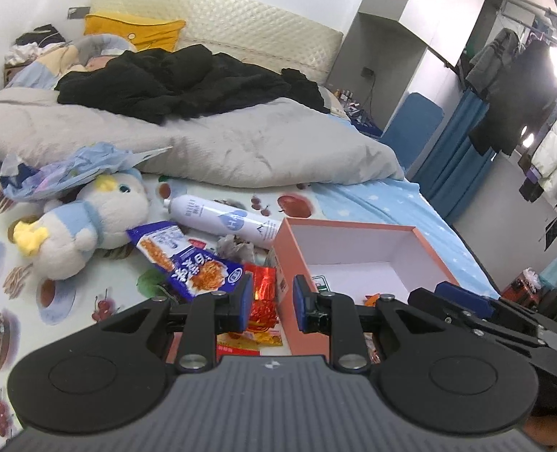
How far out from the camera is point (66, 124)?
0.447m

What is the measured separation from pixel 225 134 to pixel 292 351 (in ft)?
1.735

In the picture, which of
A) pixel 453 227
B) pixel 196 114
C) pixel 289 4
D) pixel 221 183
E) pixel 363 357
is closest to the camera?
pixel 363 357

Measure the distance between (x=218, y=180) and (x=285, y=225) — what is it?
24.8 centimetres

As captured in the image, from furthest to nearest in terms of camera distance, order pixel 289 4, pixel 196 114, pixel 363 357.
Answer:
pixel 289 4 > pixel 196 114 > pixel 363 357

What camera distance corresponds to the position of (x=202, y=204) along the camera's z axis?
0.468 meters

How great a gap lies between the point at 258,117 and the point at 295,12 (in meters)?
1.420

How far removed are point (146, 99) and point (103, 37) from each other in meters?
0.810

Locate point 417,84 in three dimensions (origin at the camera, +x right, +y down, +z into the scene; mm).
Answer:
(1043, -1049, 1624)

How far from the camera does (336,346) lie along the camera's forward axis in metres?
0.068

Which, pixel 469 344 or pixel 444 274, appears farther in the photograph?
pixel 444 274

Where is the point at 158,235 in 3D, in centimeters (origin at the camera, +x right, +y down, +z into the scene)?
(-18.6, 1.5, 39.1)

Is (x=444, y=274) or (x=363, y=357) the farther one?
(x=444, y=274)

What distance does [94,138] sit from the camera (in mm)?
454

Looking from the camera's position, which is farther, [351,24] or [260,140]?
[351,24]

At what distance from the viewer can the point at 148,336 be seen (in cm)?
6.8

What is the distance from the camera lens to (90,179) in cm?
34.3

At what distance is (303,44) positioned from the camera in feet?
5.333

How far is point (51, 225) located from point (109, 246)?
10.5 cm

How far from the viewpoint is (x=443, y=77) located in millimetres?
1628

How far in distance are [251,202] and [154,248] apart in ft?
0.933

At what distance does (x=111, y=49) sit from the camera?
2.952 feet

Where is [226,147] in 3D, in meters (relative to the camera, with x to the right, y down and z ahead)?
(-0.122, -0.185, 0.616)
